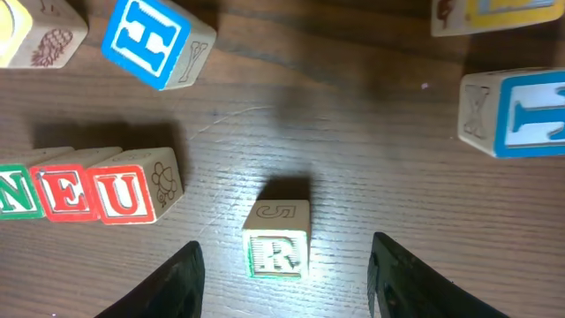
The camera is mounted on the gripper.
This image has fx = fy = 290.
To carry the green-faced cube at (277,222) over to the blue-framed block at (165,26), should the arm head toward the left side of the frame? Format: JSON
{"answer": "yes"}
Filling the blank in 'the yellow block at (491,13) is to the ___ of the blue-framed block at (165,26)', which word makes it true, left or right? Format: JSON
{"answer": "right"}
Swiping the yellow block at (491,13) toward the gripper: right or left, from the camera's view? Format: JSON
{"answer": "left"}
